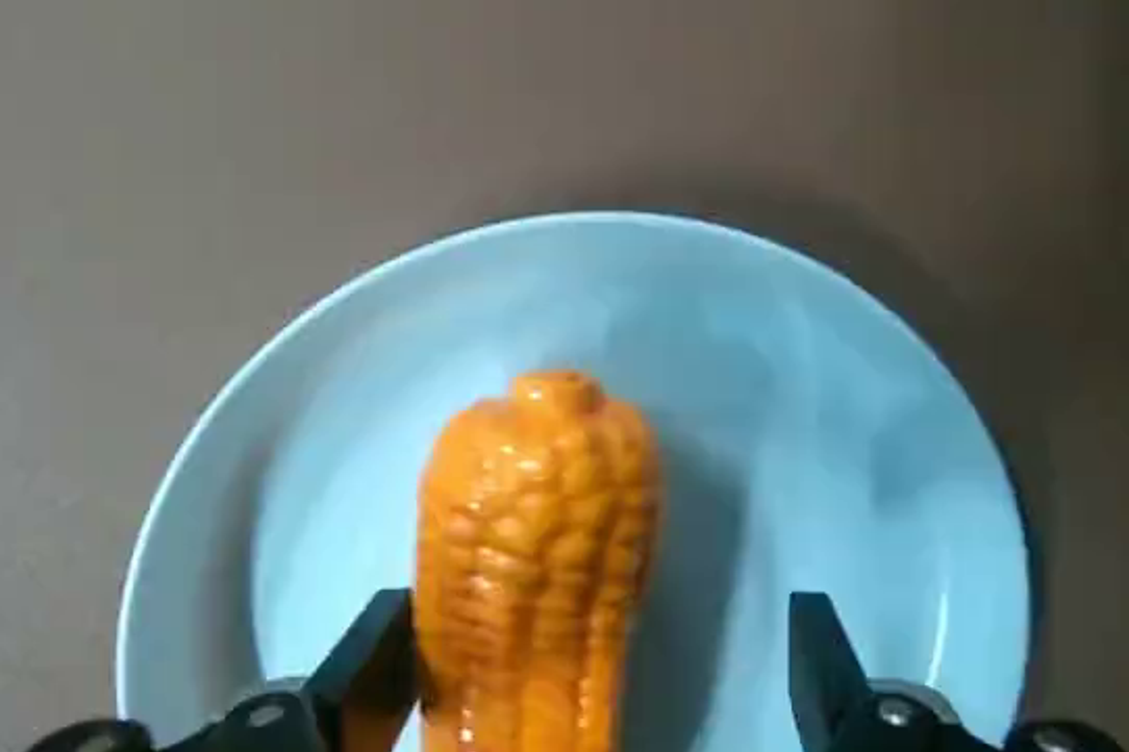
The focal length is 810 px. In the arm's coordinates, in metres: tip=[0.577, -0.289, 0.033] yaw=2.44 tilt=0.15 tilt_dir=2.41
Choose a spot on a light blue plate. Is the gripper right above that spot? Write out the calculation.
Light blue plate: at (859, 453)
Where the gripper would land: (608, 613)
Offset right in the image ≈ 0.059 m
Offset up in the image ≈ 0.023 m
Image right, in the arm's axes = (cos(yaw), sin(yaw)) = (cos(2.44), sin(2.44)) = (-0.764, 0.645)
Image up, in the arm's axes = (-sin(yaw), cos(yaw)) = (-0.645, -0.764)
Move = offset right · image right + offset up · image up = 0.059 · (-0.764, 0.645) + 0.023 · (-0.645, -0.764) = (-0.060, 0.020) m
Goal = tip + move = (0.577, -0.289) + (-0.060, 0.020) = (0.517, -0.269) m
Length of the move = √((-0.060)² + 0.020²) = 0.063 m
Lined up (within 0.02 m)? 0.063 ≥ 0.02, so no
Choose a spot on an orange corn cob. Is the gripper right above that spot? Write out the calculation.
Orange corn cob: at (536, 557)
Where the gripper would land: (608, 613)
Offset right in the image ≈ -0.013 m
Offset up in the image ≈ 0.019 m
Image right, in the arm's axes = (cos(yaw), sin(yaw)) = (cos(2.44), sin(2.44)) = (-0.764, 0.645)
Image up, in the arm's axes = (-sin(yaw), cos(yaw)) = (-0.645, -0.764)
Move = offset right · image right + offset up · image up = -0.013 · (-0.764, 0.645) + 0.019 · (-0.645, -0.764) = (-0.002, -0.023) m
Goal = tip + move = (0.577, -0.289) + (-0.002, -0.023) = (0.575, -0.312) m
Length of the move = √((-0.002)² + (-0.023)²) = 0.023 m
Lined up (within 0.02 m)? 0.023 ≥ 0.02, so no
